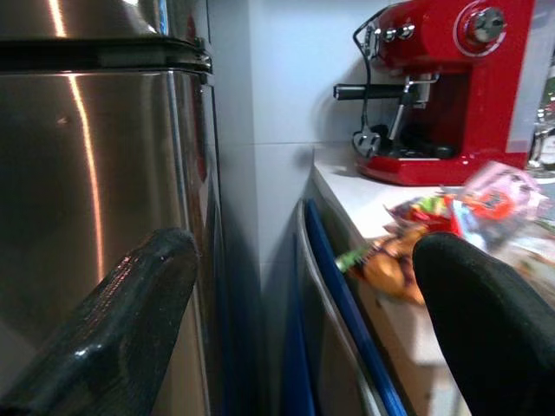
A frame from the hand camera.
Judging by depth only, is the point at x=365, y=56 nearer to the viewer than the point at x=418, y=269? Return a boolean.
false
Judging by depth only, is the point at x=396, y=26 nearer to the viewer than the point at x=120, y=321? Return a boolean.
false
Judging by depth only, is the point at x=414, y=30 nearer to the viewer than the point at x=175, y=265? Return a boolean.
false
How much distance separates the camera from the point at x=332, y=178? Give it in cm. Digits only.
62.2
